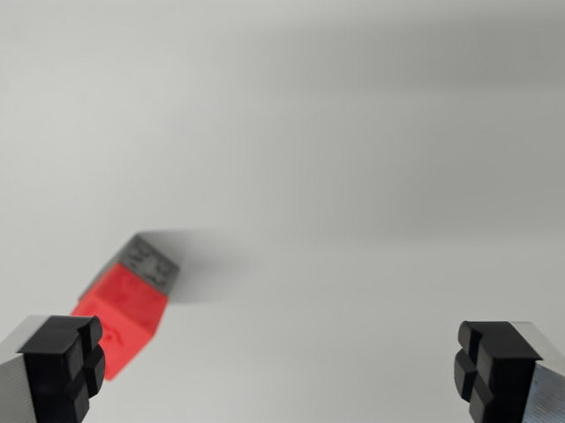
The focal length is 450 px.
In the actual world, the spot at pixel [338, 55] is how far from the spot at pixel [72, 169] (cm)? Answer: ~24.8 cm
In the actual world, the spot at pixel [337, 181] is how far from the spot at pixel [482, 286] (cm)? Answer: ~18.3 cm
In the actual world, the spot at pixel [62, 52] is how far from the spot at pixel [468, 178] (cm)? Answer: ~36.2 cm
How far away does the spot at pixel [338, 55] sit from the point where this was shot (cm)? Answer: ~37.0 cm
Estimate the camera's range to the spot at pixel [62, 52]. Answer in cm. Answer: ~36.2 cm
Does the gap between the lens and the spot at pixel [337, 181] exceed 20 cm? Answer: yep
